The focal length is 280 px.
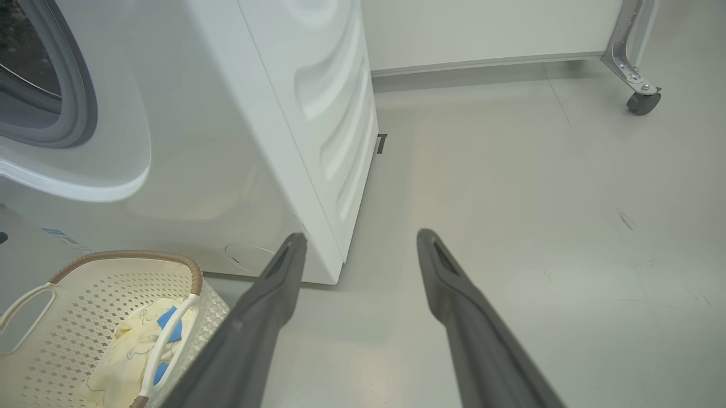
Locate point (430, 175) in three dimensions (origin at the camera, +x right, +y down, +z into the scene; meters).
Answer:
(0.150, -0.059, 0.609)

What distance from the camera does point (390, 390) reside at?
0.359 meters

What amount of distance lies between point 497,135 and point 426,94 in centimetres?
27.2

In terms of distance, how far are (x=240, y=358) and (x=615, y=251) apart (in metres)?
0.567

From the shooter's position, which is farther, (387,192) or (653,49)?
(653,49)

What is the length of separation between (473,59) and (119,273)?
90.3cm

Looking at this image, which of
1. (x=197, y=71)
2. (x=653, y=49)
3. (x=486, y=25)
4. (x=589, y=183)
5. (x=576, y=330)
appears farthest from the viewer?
(x=653, y=49)

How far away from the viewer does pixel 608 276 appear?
1.327 feet

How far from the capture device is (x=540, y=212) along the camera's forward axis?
499 millimetres

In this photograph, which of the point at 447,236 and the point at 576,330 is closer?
the point at 576,330

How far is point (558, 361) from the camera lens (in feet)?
1.137

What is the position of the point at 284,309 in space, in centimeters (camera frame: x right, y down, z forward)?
(-2.3, 3.2, 8.4)

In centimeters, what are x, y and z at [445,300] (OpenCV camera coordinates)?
(2.5, 2.9, 8.3)

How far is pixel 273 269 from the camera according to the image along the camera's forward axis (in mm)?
89

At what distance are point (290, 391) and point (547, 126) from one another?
74.4cm

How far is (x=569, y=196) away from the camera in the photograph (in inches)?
20.13

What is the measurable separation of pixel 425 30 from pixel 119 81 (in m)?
0.678

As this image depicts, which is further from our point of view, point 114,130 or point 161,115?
point 114,130

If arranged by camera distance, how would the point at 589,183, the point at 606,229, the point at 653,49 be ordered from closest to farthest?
the point at 606,229 < the point at 589,183 < the point at 653,49

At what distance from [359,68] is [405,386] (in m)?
0.528

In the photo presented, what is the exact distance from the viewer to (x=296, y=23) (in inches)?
11.46

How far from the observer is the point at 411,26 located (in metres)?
0.693

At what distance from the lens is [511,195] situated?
0.537 m
